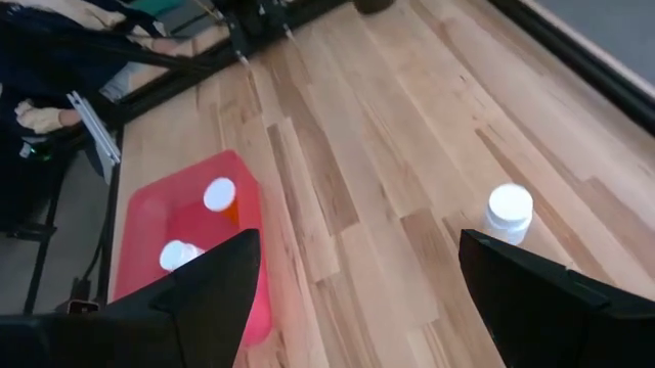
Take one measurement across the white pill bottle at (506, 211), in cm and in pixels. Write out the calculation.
Physical span: about 3.8 cm
Opposite edges: (487, 205), (530, 220)
Span in pixels = sqrt((530 - 487)^2 + (220 - 205)^2) = 46 px
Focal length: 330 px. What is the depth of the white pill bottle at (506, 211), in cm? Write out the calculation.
Distance from the camera = focal length * physical span / span in pixels = 330 * 3.8 / 46 = 27.3 cm
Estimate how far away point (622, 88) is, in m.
0.367
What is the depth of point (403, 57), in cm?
52.7
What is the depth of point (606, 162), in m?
0.348
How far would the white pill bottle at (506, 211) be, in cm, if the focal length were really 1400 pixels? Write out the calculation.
Distance from the camera = focal length * physical span / span in pixels = 1400 * 3.8 / 46 = 115.7 cm
